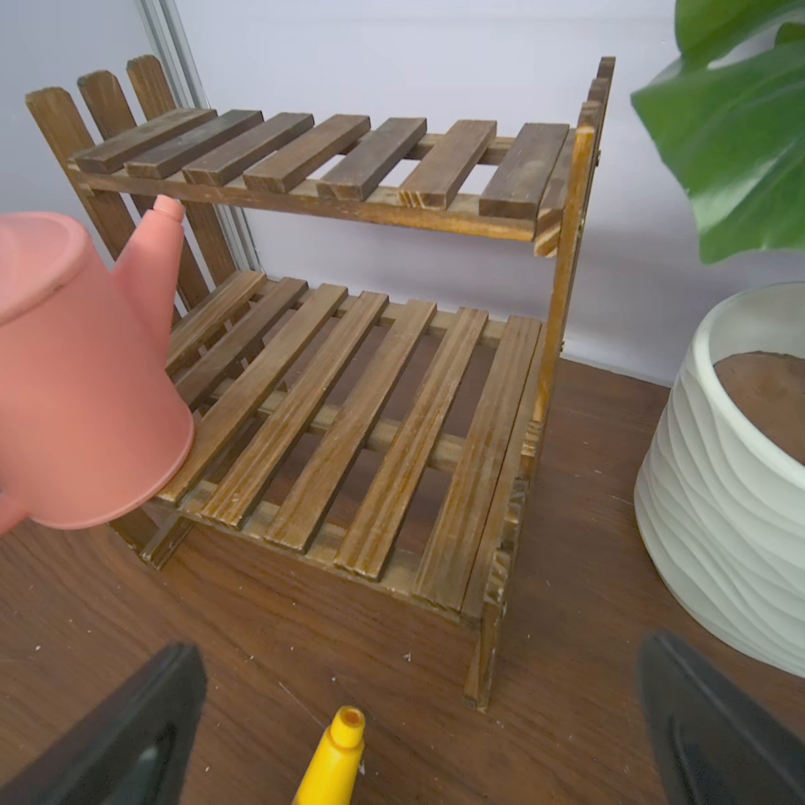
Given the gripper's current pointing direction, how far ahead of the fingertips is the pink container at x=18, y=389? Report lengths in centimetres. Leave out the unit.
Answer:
11.2
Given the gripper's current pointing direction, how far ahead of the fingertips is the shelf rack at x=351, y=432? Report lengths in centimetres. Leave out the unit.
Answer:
17.1
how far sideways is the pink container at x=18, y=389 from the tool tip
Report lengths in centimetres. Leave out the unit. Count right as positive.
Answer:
-16.6
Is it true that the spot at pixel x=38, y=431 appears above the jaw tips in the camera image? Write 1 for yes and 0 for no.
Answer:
1
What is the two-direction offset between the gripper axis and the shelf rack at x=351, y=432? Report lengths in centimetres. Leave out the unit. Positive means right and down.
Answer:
-3.1, 4.6
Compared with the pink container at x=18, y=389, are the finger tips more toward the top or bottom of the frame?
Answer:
bottom
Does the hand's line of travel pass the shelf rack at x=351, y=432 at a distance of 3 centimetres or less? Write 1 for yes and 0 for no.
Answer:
0
